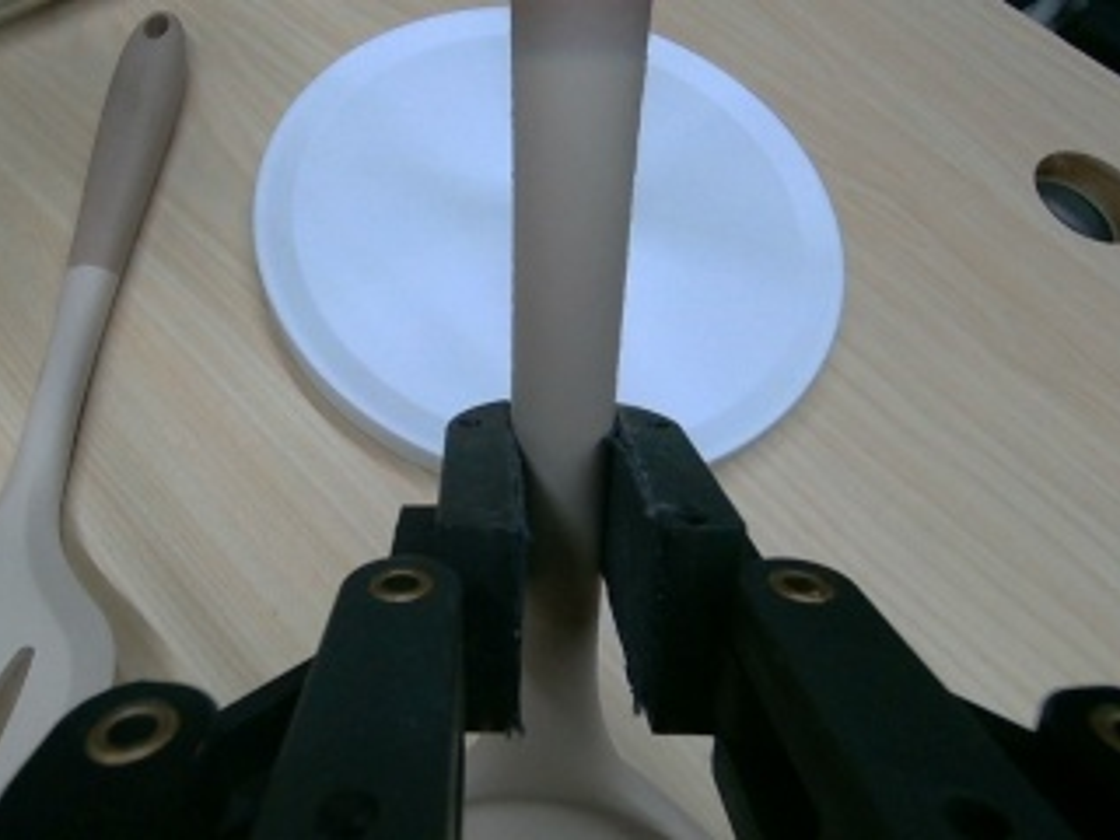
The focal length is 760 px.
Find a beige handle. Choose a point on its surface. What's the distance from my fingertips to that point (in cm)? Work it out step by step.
Where the fingertips would meet: at (551, 478), depth ≈ 11.2 cm
Beige handle: at (145, 96), depth ≈ 26.1 cm
Forward = object depth - fingertip depth = 26.1 - 11.2 = 14.9 cm
Right of the fingertips ≈ -12.8 cm
Down from the fingertips ≈ -12.1 cm
Straight-line distance = √(forward² + right² + down²) = √(14.9² + (-12.8)² + (-12.1)²) = 23.1 cm
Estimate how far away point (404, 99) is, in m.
0.278
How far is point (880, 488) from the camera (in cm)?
24.6
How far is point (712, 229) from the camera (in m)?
0.266
